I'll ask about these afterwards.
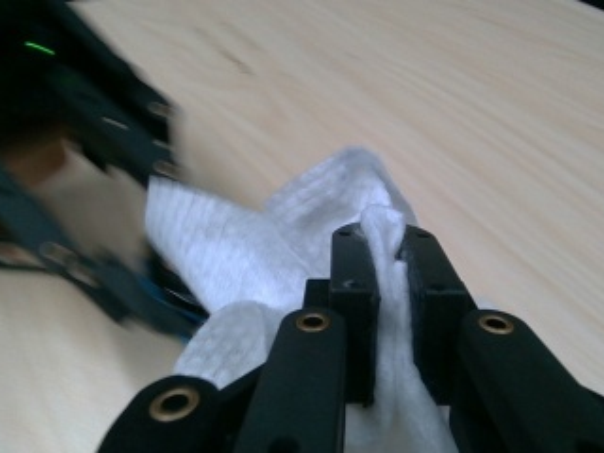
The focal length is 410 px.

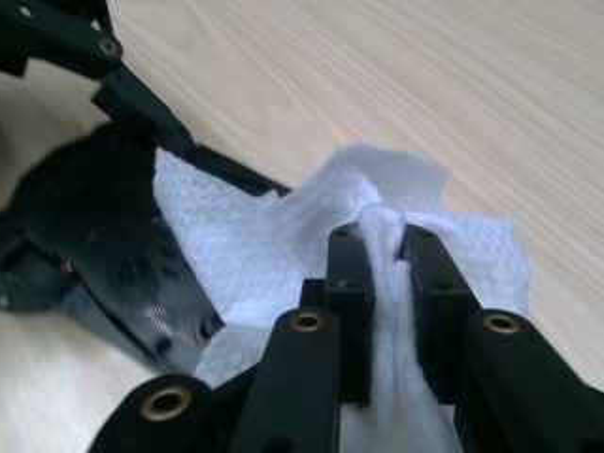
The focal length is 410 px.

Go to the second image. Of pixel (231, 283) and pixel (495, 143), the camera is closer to pixel (231, 283).
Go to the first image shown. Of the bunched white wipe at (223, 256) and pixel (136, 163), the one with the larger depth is pixel (136, 163).
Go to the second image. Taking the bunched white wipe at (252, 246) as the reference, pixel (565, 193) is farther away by 6 centimetres.
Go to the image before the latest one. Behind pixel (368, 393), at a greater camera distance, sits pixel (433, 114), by 20 centimetres.
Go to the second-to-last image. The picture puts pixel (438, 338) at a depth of 7 centimetres.
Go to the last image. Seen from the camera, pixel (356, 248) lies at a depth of 9 centimetres.
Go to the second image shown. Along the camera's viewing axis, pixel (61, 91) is 22 centimetres out.
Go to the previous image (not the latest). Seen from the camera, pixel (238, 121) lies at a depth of 28 centimetres.
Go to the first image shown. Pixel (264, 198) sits 23 centimetres from the camera.
